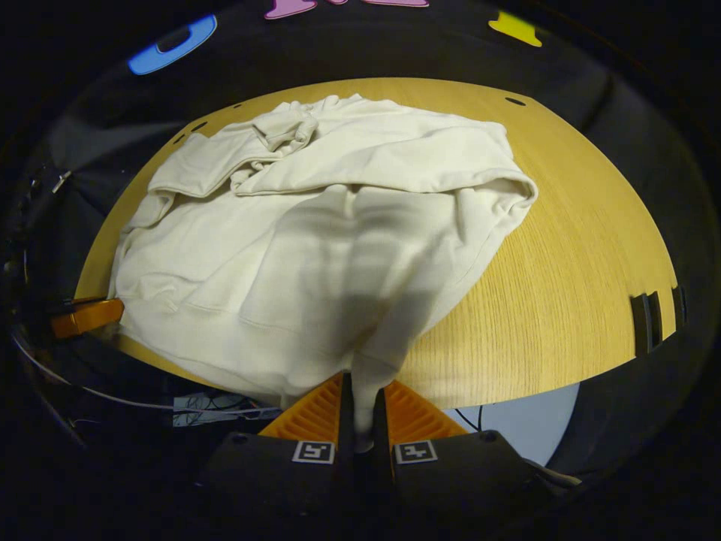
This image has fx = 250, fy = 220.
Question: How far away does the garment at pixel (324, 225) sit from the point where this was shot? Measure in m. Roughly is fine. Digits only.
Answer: 0.18

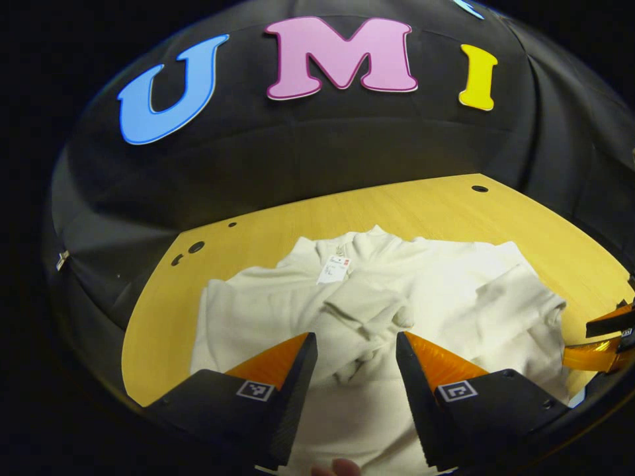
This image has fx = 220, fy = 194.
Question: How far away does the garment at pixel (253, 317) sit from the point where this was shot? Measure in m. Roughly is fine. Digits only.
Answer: 0.27

